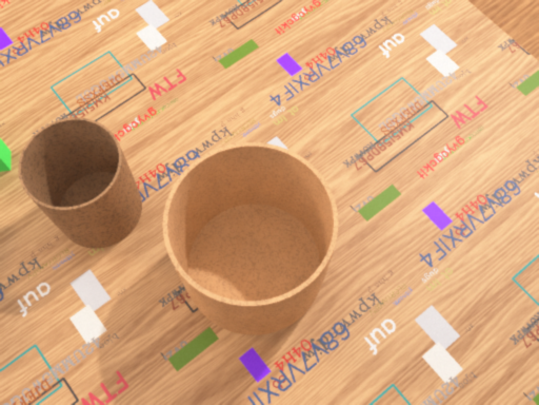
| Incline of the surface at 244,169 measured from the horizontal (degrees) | 89 |
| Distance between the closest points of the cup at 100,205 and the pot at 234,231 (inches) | 2.1 |
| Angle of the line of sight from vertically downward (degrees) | 23 |
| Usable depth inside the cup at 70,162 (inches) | 4.1 |
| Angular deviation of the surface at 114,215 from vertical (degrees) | 1 |
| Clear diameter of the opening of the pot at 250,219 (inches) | 5.3 |
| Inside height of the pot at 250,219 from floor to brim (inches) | 4.7 |
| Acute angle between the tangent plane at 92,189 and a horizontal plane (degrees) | 0 |
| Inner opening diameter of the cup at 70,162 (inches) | 3.3 |
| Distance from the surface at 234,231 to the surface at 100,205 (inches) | 5.6 |
